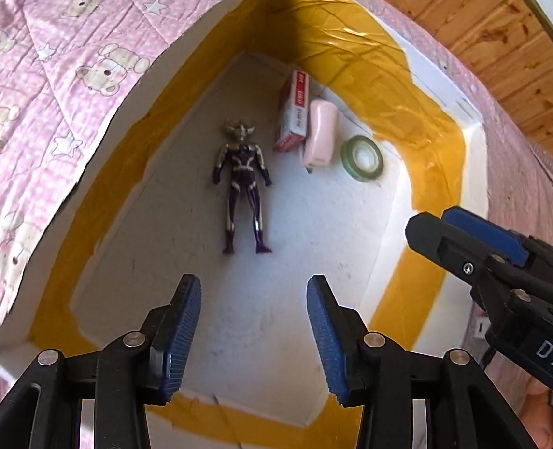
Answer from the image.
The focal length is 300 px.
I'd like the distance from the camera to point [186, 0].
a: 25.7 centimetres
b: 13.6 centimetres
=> a
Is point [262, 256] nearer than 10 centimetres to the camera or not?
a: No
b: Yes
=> a
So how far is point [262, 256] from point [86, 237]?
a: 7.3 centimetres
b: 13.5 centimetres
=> b
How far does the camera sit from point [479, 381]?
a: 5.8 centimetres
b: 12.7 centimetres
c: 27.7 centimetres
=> a
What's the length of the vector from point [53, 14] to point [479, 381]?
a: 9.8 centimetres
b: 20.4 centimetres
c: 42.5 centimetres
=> c
